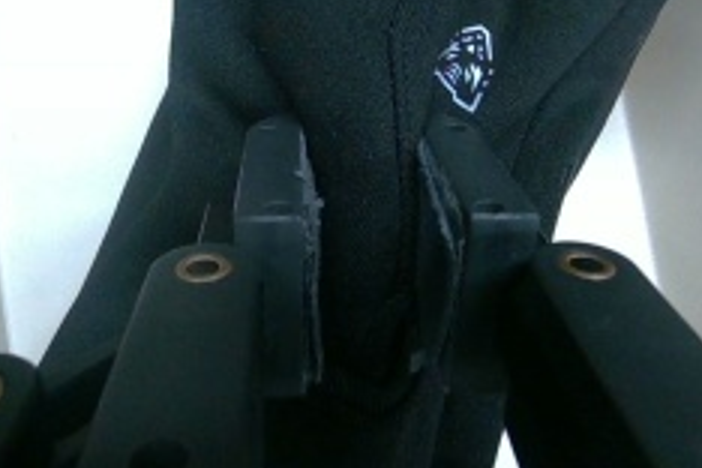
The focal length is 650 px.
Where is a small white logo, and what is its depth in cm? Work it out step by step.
Pixel: (463, 67)
Edges: (452, 93), (484, 29)
Span in the image = sqrt((484 - 452)**2 + (93 - 29)**2) = 72 px
Actual span ~ 1.2 cm
Depth = focal length * actual span / span in the image = 650 * 1.2 / 72 = 10.8 cm
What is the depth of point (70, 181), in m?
0.171
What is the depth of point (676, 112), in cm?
17.5
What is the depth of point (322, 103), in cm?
10.2
